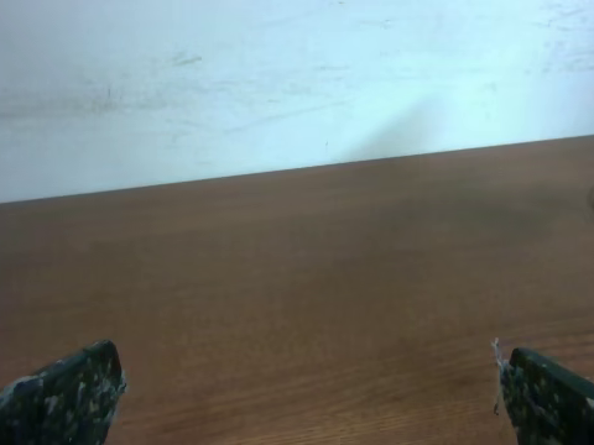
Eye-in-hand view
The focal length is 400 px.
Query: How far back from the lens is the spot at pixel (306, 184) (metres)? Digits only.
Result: 0.576
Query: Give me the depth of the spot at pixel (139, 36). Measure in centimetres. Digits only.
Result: 53.2
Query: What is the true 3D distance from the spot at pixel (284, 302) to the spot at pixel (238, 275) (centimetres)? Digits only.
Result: 6.6
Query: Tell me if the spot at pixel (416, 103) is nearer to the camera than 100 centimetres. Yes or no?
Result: yes
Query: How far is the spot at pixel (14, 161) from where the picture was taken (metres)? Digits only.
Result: 0.592
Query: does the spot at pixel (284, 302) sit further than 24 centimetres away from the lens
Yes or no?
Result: yes
